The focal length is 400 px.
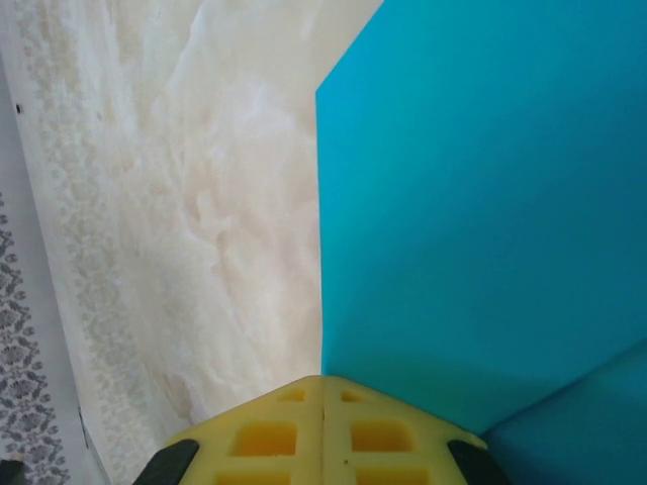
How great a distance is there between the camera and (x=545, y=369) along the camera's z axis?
0.056m

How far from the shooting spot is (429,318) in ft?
0.225

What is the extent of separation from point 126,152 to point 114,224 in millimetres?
61

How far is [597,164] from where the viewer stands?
0.046 m

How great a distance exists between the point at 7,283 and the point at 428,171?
701mm

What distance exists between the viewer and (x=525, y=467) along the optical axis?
0.199 feet

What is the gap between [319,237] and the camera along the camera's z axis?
3.48 inches

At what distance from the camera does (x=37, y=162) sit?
43.1 cm

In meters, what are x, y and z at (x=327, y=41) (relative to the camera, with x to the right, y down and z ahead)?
(0.001, -0.039, 0.076)

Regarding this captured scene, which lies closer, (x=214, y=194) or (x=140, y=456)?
(x=214, y=194)

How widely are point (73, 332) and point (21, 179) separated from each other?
0.238 m

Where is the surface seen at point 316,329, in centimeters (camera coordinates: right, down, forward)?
(-0.2, 2.0, 9.6)

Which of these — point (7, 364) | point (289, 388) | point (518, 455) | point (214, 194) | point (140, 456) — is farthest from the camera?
point (7, 364)

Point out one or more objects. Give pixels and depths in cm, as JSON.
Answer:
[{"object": "folded blue paper", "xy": [475, 201], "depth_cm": 5.8}]

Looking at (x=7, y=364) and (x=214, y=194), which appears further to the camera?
(x=7, y=364)

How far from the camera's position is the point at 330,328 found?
0.089 metres

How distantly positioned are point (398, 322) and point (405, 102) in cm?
3.9

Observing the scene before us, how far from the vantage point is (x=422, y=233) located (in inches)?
2.60
